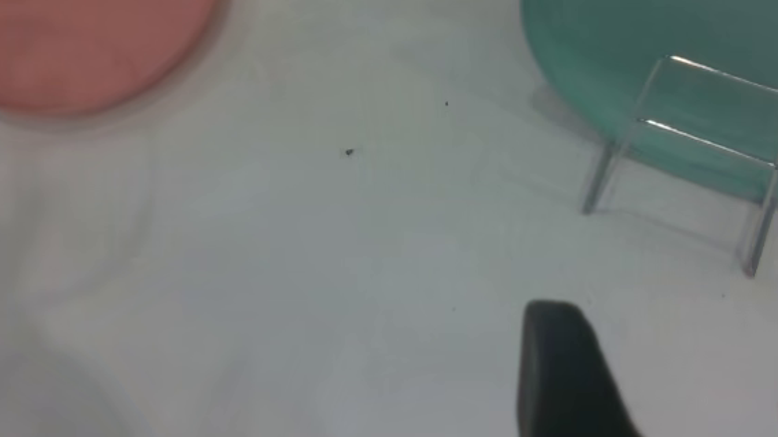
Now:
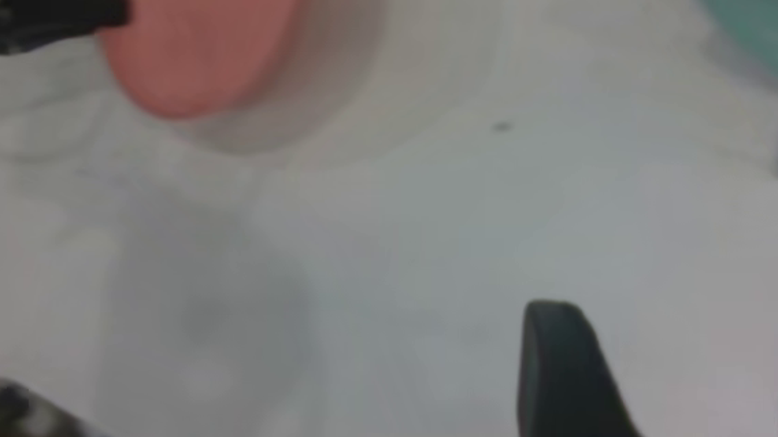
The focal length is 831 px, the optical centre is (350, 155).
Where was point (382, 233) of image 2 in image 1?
[232, 240]
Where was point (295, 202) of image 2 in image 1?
[146, 205]
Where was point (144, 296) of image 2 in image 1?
out of view
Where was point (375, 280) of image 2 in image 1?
[221, 284]
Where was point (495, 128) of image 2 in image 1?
[346, 150]
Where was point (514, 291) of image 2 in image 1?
[351, 300]
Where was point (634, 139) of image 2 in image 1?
[468, 170]
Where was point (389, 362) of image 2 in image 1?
[227, 363]
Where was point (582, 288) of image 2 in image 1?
[413, 300]
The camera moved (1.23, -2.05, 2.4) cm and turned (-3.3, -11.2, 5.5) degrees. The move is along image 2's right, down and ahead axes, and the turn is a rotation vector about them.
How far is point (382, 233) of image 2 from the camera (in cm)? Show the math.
In image 1: (232, 240)
Lens distortion: small
With the camera's turn undone = (232, 240) rotated by (3.3, 11.2, -5.5) degrees = (402, 194)
Parallax in y = 194 - 233 = -39 px
Pixels from centre = 194 - 155 = 39 px
Depth = (focal length × move down - pixels from centre × move ahead) / parallax = (831 × (-2.05) - 39 × 2.4) / (-39) = (-1703.55 - 93.6) / (-39) = -1797.15 / (-39) = 46.1 cm
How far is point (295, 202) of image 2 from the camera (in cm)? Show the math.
In image 1: (146, 205)
Lens distortion: small
With the camera's turn undone = (146, 205) rotated by (3.3, 11.2, -5.5) degrees = (316, 167)
Parallax in y = 167 - 202 = -35 px
Pixels from centre = 167 - 155 = 12 px
Depth = (focal length × move down - pixels from centre × move ahead) / parallax = (831 × (-2.05) - 12 × 2.4) / (-35) = (-1703.55 - 28.8) / (-35) = -1732.35 / (-35) = 49.5 cm
